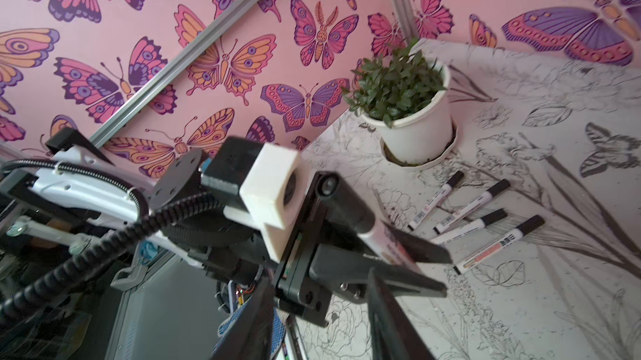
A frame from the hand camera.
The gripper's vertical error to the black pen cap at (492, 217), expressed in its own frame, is 15.7 centimeters down.
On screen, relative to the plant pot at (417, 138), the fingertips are lower.
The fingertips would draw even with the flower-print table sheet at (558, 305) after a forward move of 11.5 centimeters.
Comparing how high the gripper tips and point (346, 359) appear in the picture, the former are higher.
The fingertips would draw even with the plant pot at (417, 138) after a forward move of 33.9 centimeters.
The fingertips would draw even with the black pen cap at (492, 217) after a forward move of 22.2 centimeters.
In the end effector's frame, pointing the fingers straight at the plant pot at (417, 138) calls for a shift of 18.6 centimeters right and 8.2 centimeters down.
